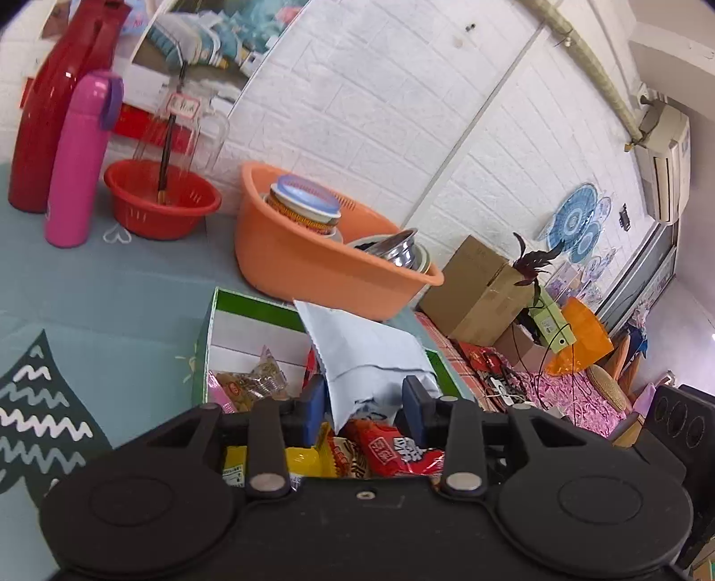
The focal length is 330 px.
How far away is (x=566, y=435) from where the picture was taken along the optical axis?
7.0 centimetres

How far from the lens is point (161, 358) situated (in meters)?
0.248

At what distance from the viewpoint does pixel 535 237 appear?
0.959 m

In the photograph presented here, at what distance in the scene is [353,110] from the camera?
0.501 meters

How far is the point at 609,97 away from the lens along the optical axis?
2.083 feet

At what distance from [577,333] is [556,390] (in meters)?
0.251

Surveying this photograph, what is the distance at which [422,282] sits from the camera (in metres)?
0.471

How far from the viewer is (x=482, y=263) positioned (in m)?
0.782

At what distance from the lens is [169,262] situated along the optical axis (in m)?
0.348

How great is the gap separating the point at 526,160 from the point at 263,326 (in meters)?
0.776

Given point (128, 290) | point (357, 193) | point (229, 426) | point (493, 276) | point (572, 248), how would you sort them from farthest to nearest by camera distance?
point (572, 248) > point (493, 276) > point (357, 193) > point (128, 290) > point (229, 426)

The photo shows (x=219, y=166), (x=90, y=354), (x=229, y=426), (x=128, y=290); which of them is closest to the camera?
(x=229, y=426)

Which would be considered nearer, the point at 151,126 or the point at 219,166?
the point at 151,126

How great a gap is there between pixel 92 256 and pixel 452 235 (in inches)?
29.75

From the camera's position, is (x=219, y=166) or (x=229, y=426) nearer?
(x=229, y=426)

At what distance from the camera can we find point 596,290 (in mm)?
1522

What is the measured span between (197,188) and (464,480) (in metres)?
0.521

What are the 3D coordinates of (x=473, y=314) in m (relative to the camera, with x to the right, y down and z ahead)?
(0.268, 0.021, 0.808)

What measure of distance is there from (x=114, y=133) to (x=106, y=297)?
0.295 m

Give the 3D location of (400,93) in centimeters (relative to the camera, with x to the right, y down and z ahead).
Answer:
(6.0, -38.3, 50.8)

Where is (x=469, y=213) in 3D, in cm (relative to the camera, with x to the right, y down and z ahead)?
(25.5, -23.1, 77.7)

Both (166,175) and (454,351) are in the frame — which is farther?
(454,351)

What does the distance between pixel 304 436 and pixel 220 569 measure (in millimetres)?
61
